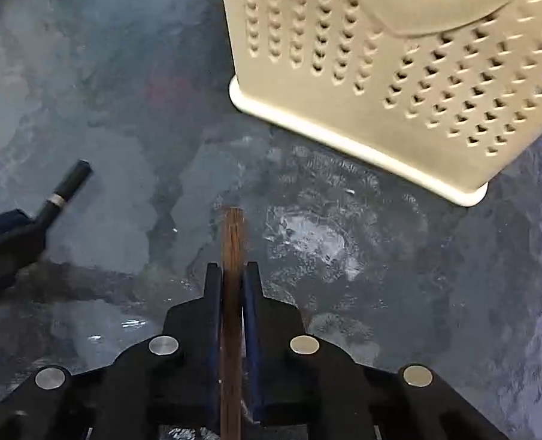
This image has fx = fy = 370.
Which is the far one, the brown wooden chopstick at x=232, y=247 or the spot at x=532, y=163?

the spot at x=532, y=163

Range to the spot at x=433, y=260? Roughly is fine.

145 mm

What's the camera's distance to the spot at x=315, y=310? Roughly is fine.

136 mm

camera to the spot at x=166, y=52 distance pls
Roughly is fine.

186 mm

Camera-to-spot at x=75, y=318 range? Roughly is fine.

130 mm

